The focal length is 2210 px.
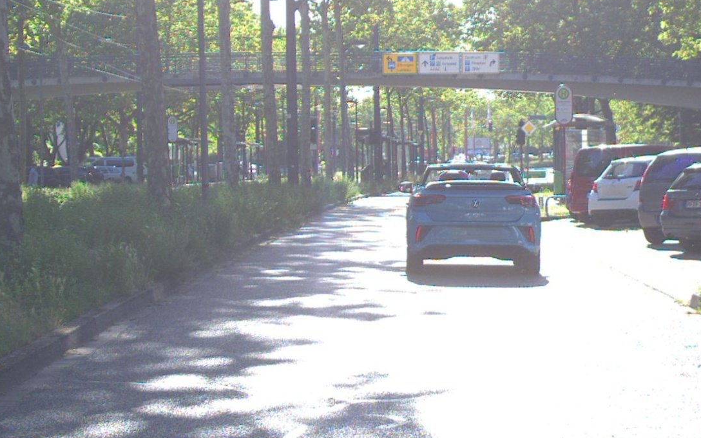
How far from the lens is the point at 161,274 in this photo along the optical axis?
23502mm

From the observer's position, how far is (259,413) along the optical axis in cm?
1314

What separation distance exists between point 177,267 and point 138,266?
3113mm

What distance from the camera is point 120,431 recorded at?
12.1 m

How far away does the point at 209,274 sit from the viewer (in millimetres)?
25358

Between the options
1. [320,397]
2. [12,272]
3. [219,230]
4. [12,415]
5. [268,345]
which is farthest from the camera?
[219,230]

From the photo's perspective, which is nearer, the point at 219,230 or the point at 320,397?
the point at 320,397

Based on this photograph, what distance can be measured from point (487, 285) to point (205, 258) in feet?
11.6

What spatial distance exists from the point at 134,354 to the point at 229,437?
4952mm

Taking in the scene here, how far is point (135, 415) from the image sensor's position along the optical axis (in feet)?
42.5

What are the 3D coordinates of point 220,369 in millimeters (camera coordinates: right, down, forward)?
(-926, 1068, 15820)

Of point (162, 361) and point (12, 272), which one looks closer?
point (162, 361)

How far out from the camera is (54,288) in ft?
60.6

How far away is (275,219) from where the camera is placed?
39.3 m

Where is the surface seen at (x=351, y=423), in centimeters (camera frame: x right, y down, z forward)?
(1, 116, 1265)

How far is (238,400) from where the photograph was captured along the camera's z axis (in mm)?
13856

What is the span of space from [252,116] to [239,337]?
28.3 metres

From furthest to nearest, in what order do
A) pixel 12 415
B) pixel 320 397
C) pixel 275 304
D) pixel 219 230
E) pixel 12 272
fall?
pixel 219 230
pixel 275 304
pixel 12 272
pixel 320 397
pixel 12 415

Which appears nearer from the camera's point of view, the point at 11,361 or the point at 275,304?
the point at 11,361

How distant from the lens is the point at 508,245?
91.6 feet

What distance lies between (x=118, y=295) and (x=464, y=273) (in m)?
9.29

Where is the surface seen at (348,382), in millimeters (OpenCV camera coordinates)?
(-11, 1092, 14913)

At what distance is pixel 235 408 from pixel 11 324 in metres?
3.46
